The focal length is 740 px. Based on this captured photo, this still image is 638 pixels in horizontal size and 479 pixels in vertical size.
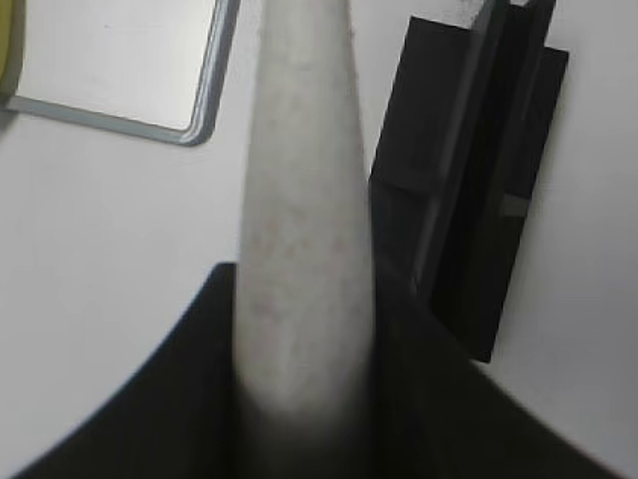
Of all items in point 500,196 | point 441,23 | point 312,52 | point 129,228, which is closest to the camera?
point 312,52

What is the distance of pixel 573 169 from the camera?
361 mm

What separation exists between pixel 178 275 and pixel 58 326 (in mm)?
71

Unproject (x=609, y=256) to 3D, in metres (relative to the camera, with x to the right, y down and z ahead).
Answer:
(0.140, 0.008, 0.363)

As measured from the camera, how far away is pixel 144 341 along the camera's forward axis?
1.304 ft

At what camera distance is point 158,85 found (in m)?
0.376

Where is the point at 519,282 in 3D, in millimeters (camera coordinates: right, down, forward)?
(98, 21, 370)

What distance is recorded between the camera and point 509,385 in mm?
377

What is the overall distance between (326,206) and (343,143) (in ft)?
0.034

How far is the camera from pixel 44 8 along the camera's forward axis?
1.240 ft

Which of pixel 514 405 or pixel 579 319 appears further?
pixel 579 319

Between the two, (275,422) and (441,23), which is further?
(441,23)

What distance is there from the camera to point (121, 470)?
0.226 ft

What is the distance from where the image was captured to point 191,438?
74 millimetres

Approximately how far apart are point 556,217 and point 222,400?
12.08 inches

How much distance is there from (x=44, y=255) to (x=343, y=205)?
1.108 feet

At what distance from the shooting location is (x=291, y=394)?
89 mm

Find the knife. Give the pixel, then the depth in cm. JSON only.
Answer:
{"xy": [297, 134], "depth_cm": 9.8}
